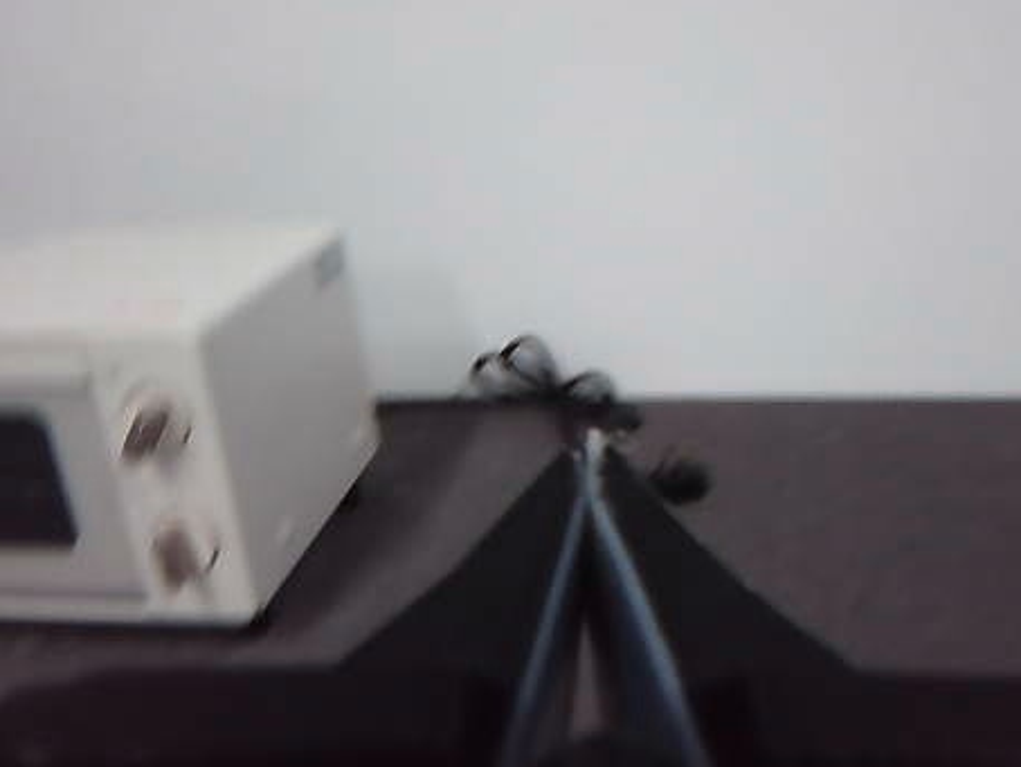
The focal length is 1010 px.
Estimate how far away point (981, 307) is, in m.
0.814
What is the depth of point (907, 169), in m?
0.786
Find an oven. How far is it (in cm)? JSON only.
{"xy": [104, 419], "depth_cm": 53.3}
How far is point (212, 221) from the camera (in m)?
0.877
